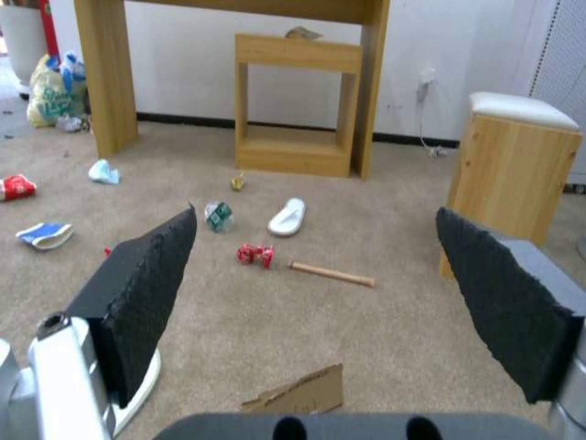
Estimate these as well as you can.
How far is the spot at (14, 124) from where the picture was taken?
Roughly 1.8 metres

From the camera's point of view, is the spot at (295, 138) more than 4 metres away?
No

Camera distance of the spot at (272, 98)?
Roughly 2.0 metres

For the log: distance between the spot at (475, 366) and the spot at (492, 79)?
Roughly 1.9 metres

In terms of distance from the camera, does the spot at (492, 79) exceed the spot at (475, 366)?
Yes

